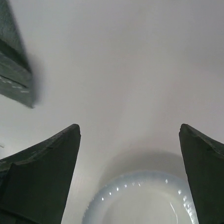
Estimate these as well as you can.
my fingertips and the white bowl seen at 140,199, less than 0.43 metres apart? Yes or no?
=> yes
